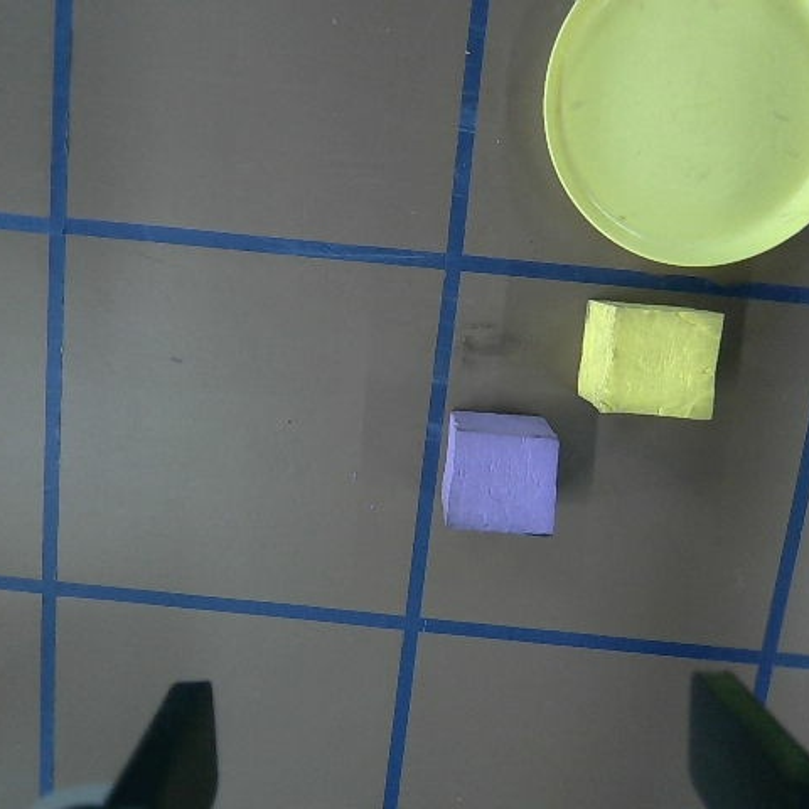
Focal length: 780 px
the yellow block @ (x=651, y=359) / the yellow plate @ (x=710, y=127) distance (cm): 14.8
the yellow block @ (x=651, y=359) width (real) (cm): 7.7
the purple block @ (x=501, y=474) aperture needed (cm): 6.4
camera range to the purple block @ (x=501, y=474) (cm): 43.7
